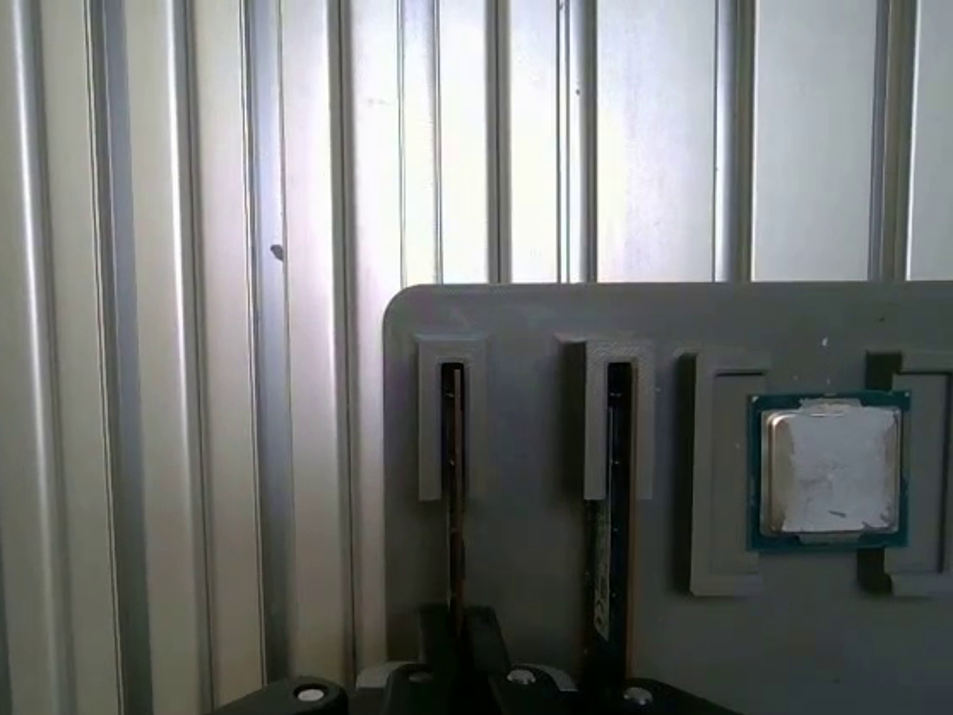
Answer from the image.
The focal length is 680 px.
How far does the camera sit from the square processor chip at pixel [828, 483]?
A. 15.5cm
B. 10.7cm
A.
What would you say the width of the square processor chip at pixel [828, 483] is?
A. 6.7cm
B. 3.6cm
B.
